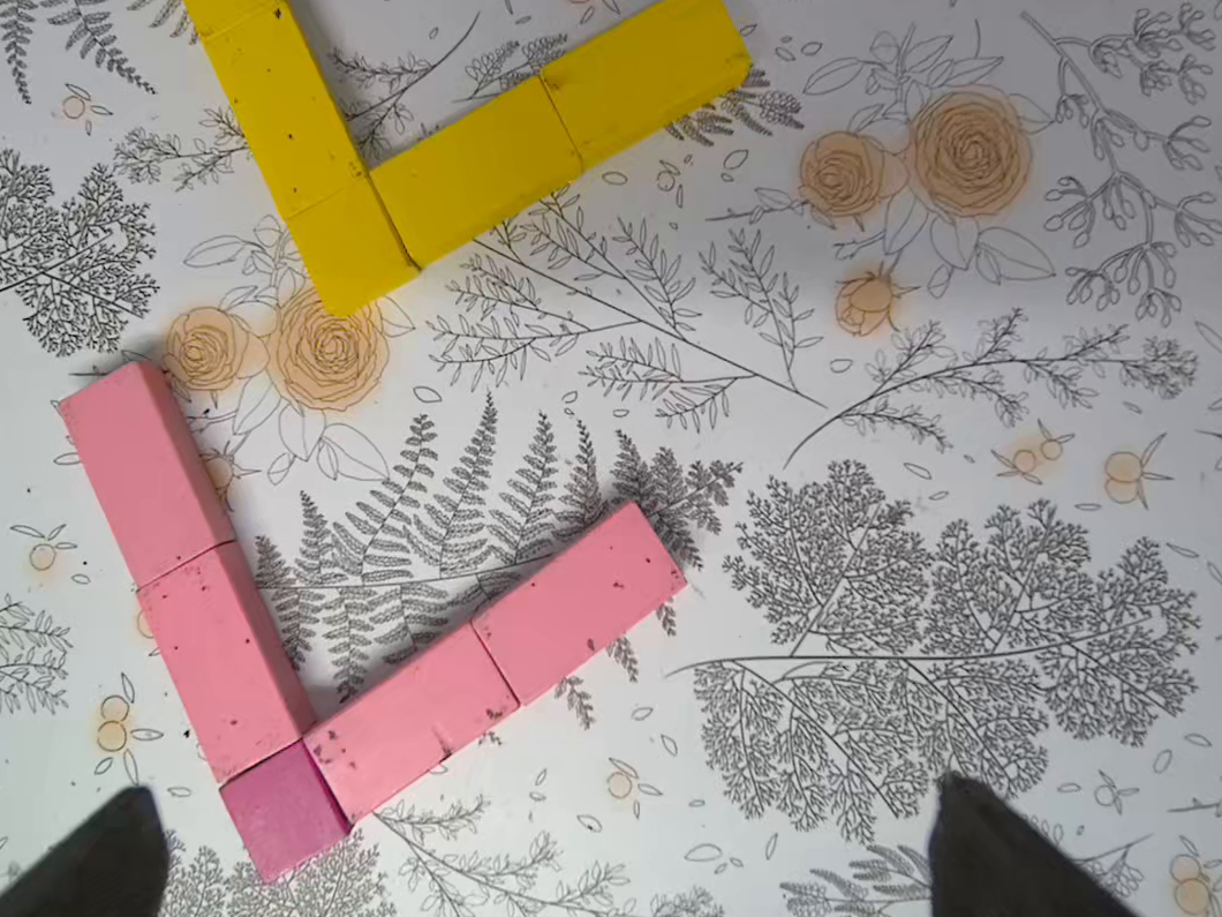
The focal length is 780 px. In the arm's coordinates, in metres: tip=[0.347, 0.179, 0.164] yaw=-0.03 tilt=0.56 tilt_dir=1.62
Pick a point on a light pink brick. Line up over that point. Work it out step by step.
Light pink brick: pixel (617, 573)
Spot straight below the gripper: (568, 613)
Offset right in the picture ≈ 0.015 m
Offset up in the picture ≈ 0.011 m
Picture right, in the arm's axes = (cos(yaw), sin(yaw)) = (cos(-0.03), sin(-0.03)) = (1.000, -0.030)
Picture up, in the arm's axes = (-sin(yaw), cos(yaw)) = (0.030, 1.000)
Move = offset right * picture right + offset up * picture up = 0.015 * (1.000, -0.030) + 0.011 * (0.030, 1.000) = (0.015, 0.011) m
Goal = tip + move = (0.347, 0.179) + (0.015, 0.011) = (0.362, 0.190) m
Distance to move = sqrt(0.015^2 + 0.011^2) = 0.019 m
Lined up before moving (within 0.02 m)? 0.019 < 0.02, so yes
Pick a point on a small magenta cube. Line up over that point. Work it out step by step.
Small magenta cube: pixel (279, 799)
Spot straight below the gripper: (568, 613)
Offset right in the picture ≈ -0.087 m
Offset up in the picture ≈ -0.054 m
Picture right, in the arm's axes = (cos(yaw), sin(yaw)) = (cos(-0.03), sin(-0.03)) = (1.000, -0.030)
Picture up, in the arm's axes = (-sin(yaw), cos(yaw)) = (0.030, 1.000)
Move = offset right * picture right + offset up * picture up = -0.087 * (1.000, -0.030) + (-0.054) * (0.030, 1.000) = (-0.089, -0.051) m
Goal = tip + move = (0.347, 0.179) + (-0.089, -0.051) = (0.258, 0.128) m
Distance to move = sqrt((-0.089)^2 + (-0.051)^2) = 0.103 m
Lined up before moving (within 0.02 m)? 0.103 >= 0.02, so no
